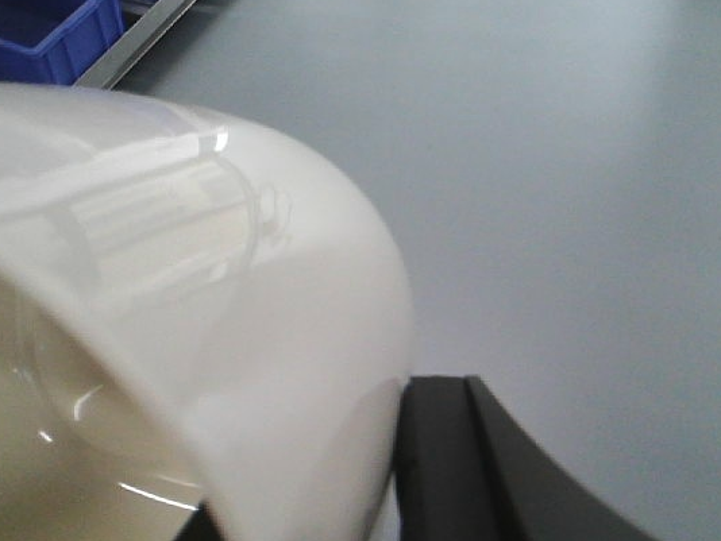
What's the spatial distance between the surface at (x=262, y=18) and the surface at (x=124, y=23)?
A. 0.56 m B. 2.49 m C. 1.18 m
A
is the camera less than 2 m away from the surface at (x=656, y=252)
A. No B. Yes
B
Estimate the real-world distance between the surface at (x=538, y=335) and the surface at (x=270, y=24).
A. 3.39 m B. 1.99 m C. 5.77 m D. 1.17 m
B
